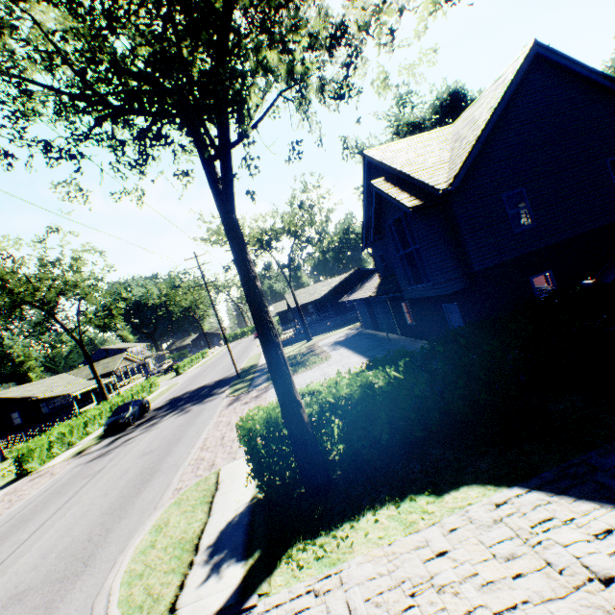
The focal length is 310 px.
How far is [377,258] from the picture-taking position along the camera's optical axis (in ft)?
70.8

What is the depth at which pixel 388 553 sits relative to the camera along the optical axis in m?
5.37

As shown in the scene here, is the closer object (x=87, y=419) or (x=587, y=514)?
(x=587, y=514)

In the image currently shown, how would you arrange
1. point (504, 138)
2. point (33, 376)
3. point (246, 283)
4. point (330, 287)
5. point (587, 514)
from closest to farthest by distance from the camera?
point (587, 514) < point (246, 283) < point (504, 138) < point (330, 287) < point (33, 376)

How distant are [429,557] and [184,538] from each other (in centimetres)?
587

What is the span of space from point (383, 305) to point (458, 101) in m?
36.2

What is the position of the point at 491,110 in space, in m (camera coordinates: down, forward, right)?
(-7.63, 11.95, 7.15)

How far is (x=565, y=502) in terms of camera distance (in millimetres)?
5168

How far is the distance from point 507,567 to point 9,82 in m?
13.2

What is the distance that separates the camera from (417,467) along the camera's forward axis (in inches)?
289

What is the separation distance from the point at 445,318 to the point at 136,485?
15462 millimetres

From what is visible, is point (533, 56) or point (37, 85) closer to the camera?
point (37, 85)

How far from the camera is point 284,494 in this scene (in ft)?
26.6

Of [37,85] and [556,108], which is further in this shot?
[556,108]

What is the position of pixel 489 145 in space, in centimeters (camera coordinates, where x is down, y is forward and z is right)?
(-648, 1230, 729)

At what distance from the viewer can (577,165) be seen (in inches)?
500

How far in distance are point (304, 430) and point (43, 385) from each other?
53.8 meters

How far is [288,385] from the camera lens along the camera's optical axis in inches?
298

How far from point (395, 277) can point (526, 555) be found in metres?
15.5

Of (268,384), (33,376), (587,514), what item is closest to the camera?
(587,514)

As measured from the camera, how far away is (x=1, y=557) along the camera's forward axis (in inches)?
395

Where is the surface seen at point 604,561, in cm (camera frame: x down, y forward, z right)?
(341, 413, 399)

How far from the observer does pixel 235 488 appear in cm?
906
